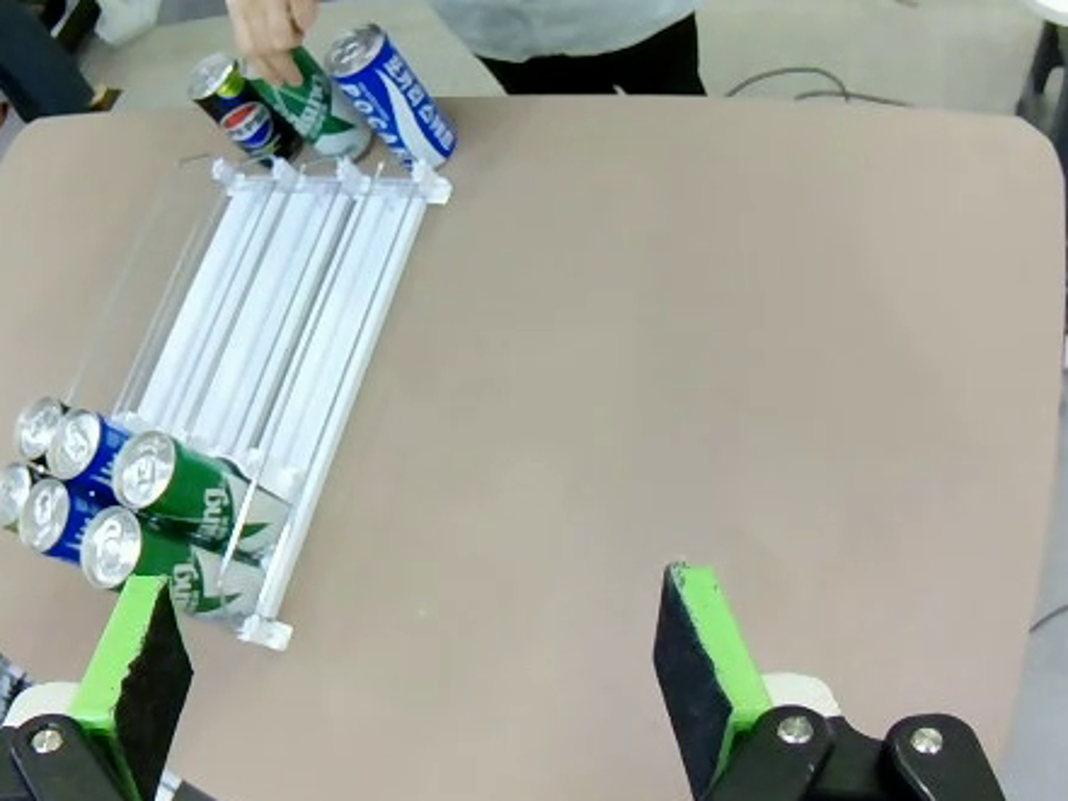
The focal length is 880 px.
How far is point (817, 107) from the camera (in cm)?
58.9
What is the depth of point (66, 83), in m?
2.548
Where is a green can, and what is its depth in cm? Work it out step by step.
Location: (187, 490)
Edges: (180, 530), (217, 459)
Span in pixels = sqrt((217 - 180)**2 + (530 - 459)**2) = 80 px
True span ~ 5.2 cm
Depth = focal length * true span / span in pixels = 880 * 5.2 / 80 = 57.2 cm
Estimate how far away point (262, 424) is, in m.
0.677
